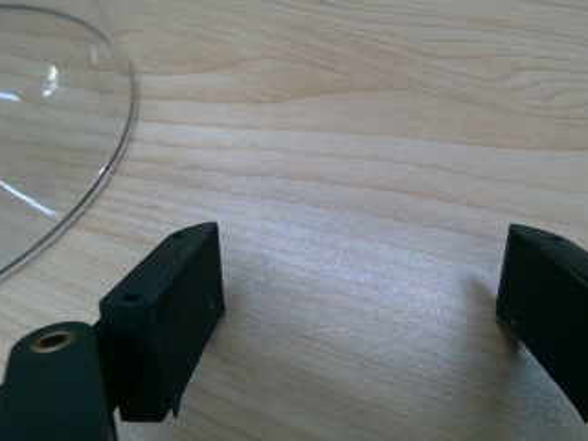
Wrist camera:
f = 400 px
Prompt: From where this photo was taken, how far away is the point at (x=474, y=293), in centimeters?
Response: approximately 10.2 centimeters

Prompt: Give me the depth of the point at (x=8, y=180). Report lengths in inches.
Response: approximately 5.1 inches

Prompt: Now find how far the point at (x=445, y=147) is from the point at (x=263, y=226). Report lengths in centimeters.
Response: approximately 6.4 centimeters

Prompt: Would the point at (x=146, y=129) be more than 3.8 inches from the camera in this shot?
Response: yes

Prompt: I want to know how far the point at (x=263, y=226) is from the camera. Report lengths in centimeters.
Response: approximately 11.7 centimeters

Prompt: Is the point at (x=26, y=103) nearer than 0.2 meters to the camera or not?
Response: yes

